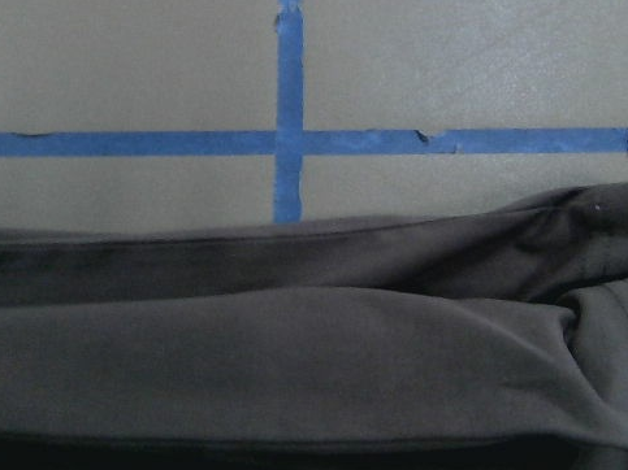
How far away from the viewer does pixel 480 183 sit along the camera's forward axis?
8.36 inches

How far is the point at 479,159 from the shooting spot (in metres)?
0.216

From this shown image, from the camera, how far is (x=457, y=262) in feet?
0.662

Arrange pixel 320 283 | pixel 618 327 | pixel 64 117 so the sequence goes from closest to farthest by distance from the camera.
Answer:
1. pixel 618 327
2. pixel 320 283
3. pixel 64 117

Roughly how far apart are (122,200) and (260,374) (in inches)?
3.30

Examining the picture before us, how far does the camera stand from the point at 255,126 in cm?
22.3

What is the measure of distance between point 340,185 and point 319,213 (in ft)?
0.043

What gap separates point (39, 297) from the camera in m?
0.205

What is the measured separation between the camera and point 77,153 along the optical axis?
0.222 m

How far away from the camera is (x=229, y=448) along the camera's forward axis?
17.5cm

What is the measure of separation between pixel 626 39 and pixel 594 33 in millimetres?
12

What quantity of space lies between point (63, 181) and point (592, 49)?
8.08 inches

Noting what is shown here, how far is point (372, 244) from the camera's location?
205 millimetres

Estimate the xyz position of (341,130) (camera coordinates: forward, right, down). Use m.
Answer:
(0.221, 0.010, -0.039)

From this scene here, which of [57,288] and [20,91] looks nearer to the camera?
[57,288]

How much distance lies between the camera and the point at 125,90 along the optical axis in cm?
23.0

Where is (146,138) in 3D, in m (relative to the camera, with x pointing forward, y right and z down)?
(0.223, -0.062, -0.036)

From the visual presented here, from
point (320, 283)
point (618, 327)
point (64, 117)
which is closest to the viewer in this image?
point (618, 327)

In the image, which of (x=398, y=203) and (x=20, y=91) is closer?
(x=398, y=203)

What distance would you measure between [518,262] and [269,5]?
0.457 feet

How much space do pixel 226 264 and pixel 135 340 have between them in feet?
0.131

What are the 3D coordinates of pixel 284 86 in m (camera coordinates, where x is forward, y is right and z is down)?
(0.228, -0.011, -0.057)

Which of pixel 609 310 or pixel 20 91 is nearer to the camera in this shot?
pixel 609 310
